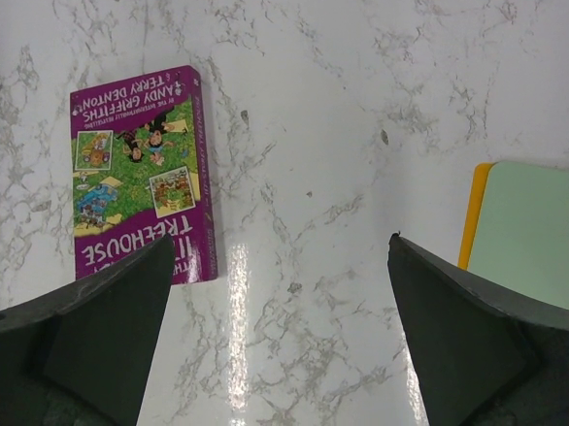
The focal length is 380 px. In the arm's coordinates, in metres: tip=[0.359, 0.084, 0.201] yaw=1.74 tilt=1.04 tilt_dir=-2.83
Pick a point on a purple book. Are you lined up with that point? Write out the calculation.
Purple book: pixel (141, 169)
Where the gripper would land, going straight down: (332, 250)
Error right in the image ~ -0.170 m
Error up in the image ~ 0.076 m
Image right, in the arm's axes = (cos(yaw), sin(yaw)) = (cos(1.74), sin(1.74)) = (-0.168, 0.986)
Image up, in the arm's axes = (-sin(yaw), cos(yaw)) = (-0.986, -0.168)
Move = error right * image right + error up * image up = -0.170 * (-0.168, 0.986) + 0.076 * (-0.986, -0.168) = (-0.046, -0.180) m
Target = tip + move = (0.359, 0.084) + (-0.046, -0.180) = (0.313, -0.096) m
Distance to move = sqrt((-0.046)**2 + (-0.180)**2) = 0.186 m
Lined up (within 0.02 m)? 0.186 >= 0.02, so no
